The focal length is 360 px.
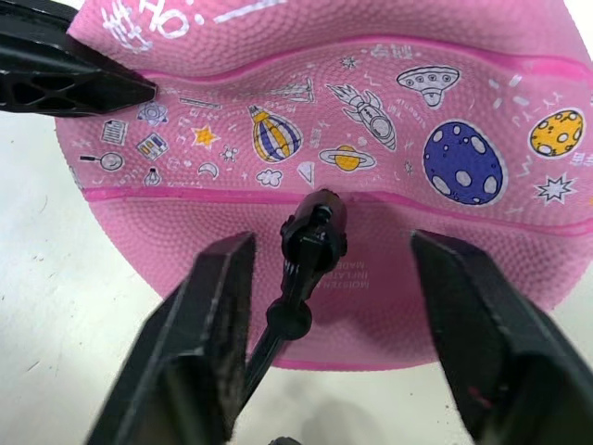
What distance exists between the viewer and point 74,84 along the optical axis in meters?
0.110

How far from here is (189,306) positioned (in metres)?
0.065

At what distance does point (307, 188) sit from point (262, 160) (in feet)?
0.065

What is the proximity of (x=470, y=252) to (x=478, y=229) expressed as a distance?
34 millimetres

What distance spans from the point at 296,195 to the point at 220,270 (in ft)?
0.231

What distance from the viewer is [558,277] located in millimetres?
98

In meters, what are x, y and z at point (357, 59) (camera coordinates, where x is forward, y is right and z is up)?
(0.102, 0.017, 0.045)

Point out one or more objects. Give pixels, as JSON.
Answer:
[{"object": "needle", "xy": [316, 235]}]

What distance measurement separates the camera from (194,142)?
0.436 feet

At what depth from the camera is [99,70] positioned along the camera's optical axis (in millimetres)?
108

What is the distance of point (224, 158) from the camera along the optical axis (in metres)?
0.134

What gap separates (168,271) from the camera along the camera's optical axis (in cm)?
13.1

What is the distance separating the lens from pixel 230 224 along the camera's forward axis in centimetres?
13.5

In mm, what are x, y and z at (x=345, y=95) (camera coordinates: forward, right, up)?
(112, 15, 38)

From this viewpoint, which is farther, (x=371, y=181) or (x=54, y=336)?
(x=54, y=336)

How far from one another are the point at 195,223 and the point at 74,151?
51 mm

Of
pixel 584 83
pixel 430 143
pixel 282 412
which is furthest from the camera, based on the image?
pixel 282 412

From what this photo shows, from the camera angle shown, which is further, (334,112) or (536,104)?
(334,112)
